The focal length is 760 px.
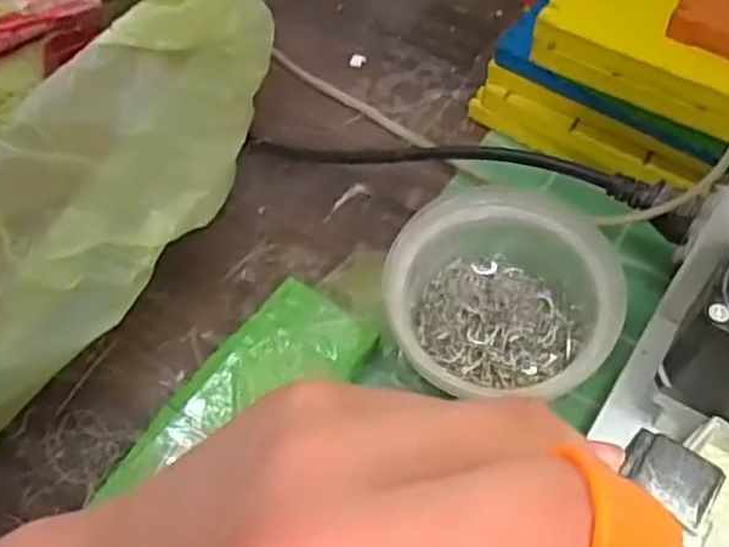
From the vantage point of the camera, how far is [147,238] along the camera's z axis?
13.89 inches

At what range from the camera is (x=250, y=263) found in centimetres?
39.4

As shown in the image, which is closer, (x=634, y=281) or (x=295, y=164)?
(x=634, y=281)

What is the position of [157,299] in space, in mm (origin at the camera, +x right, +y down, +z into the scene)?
(-103, 13, 381)

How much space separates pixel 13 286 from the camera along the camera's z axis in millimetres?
323

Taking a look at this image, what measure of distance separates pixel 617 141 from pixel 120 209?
24.9 centimetres

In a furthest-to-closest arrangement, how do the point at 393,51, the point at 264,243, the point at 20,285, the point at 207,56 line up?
1. the point at 393,51
2. the point at 264,243
3. the point at 207,56
4. the point at 20,285

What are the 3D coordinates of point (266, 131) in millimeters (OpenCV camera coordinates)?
(-55, -80, 429)

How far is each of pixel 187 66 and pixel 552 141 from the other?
7.55 inches

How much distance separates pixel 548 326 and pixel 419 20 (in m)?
0.24

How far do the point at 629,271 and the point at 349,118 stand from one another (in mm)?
178

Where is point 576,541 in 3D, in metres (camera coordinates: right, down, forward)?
(0.035, 0.044, 0.124)

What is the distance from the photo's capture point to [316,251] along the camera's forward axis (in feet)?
1.31

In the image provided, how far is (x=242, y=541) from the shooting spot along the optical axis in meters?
0.13

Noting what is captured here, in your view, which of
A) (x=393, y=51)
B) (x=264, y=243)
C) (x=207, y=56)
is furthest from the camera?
(x=393, y=51)

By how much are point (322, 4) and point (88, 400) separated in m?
0.28

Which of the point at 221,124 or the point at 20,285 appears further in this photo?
the point at 221,124

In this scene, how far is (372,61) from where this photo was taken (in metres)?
0.46

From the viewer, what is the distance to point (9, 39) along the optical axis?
32.5 centimetres

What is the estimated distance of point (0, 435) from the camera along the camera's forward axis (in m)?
0.35

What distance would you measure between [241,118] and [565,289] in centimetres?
18.6

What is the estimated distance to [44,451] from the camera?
0.35 meters

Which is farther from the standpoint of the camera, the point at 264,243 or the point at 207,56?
the point at 264,243
